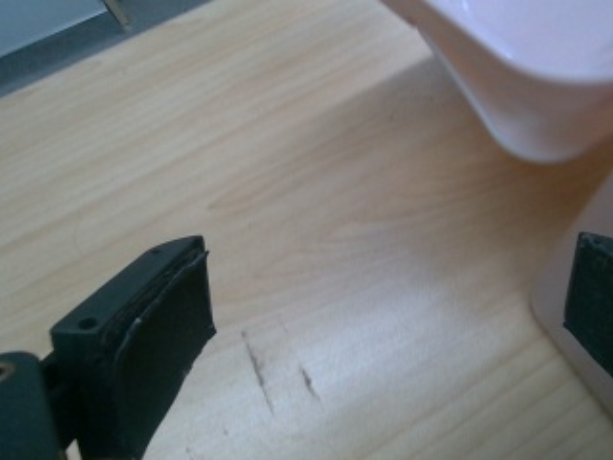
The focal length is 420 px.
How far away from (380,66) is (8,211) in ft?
0.86

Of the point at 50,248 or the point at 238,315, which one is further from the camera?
the point at 50,248

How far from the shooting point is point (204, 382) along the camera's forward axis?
214mm

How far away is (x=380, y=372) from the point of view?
201 mm

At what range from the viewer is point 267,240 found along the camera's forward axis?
9.50 inches

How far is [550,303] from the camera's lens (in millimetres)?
183

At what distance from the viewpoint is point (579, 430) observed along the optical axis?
0.570 ft

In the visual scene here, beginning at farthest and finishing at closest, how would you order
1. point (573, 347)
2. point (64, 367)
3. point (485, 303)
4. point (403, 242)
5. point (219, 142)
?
point (219, 142) → point (403, 242) → point (485, 303) → point (573, 347) → point (64, 367)

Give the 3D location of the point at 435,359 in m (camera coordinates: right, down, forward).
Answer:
(0.064, 0.063, 0.199)

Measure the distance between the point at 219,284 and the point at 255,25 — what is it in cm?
20.5

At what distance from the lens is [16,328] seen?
248mm

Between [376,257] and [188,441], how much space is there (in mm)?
129

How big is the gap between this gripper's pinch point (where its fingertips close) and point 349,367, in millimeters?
111

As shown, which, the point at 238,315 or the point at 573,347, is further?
the point at 238,315

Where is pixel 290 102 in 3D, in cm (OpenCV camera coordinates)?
(-1.0, -8.6, 28.1)

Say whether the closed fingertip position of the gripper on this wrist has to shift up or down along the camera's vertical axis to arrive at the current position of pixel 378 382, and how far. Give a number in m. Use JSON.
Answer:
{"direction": "down", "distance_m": 0.066}

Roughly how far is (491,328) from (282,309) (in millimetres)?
107

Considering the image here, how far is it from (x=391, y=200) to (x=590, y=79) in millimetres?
128

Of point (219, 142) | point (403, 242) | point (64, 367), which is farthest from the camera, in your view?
point (219, 142)

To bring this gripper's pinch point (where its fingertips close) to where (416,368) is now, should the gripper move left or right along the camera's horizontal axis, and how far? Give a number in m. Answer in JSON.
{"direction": "right", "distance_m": 0.034}

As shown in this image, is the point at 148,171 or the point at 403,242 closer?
the point at 403,242

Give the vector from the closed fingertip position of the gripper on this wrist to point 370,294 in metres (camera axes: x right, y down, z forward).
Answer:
(0.014, 0.026, 0.105)

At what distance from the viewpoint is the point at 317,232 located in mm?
237

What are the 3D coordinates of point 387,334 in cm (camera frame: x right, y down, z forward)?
(4.1, 5.3, 20.7)

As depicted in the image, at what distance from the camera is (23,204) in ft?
0.94

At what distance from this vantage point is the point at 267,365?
0.21 meters

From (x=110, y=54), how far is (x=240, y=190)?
0.580 ft
